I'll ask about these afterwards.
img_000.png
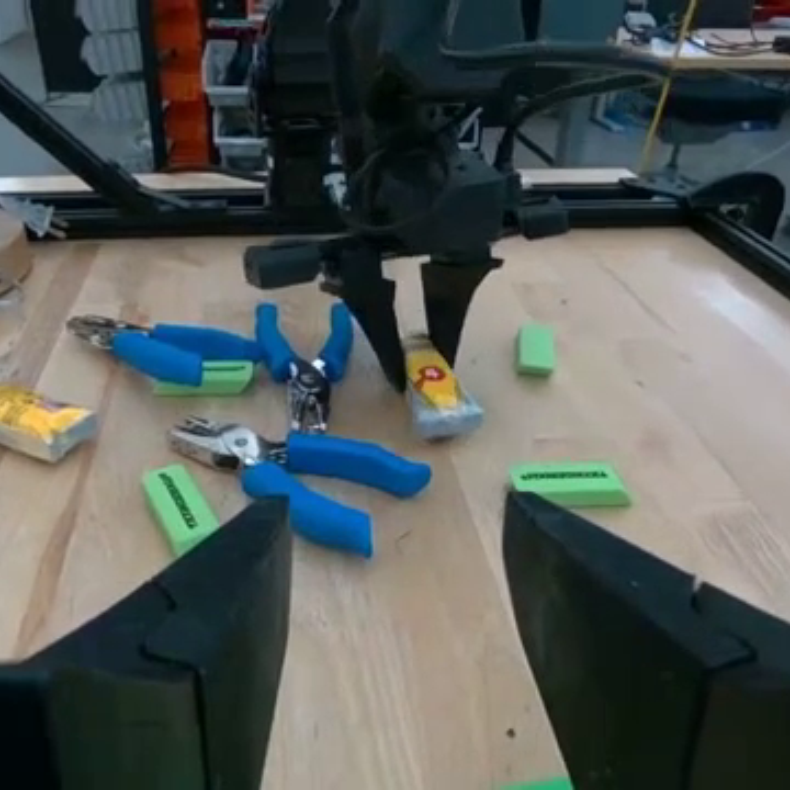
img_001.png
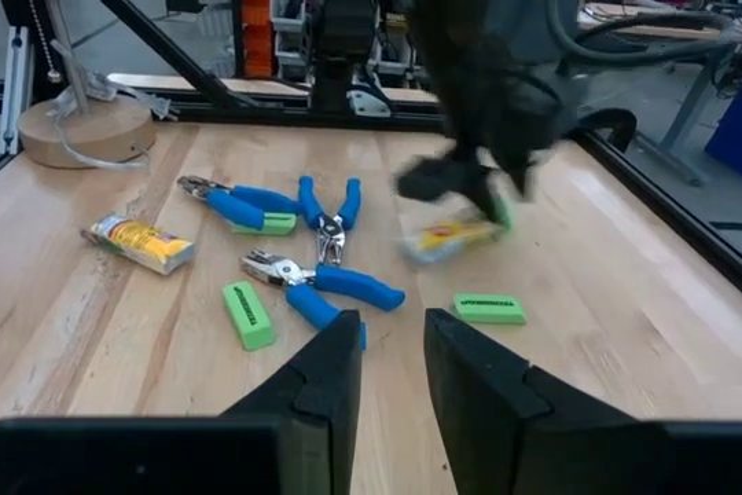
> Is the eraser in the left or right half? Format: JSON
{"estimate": "left"}
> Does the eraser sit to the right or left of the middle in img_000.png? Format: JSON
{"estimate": "right"}
